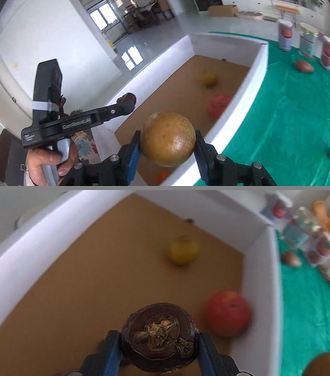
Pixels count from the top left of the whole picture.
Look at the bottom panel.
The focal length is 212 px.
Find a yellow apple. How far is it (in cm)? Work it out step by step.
Pixel: (184, 250)
Edge pixels: (168, 260), (197, 242)
Size in pixels = sqrt((197 - 168)^2 + (260 - 242)^2) = 34 px
True size ≈ 5.7 cm
Depth = focal length * true size / size in pixels = 212 * 5.7 / 34 = 35.5 cm
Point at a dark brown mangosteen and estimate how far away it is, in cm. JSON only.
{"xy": [159, 342], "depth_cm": 11.3}
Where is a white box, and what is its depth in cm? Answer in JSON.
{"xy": [30, 233], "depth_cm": 20.2}
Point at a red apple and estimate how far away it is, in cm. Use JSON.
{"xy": [227, 313], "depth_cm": 28.1}
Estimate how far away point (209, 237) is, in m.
0.44
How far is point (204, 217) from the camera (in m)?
0.43
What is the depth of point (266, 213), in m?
0.54
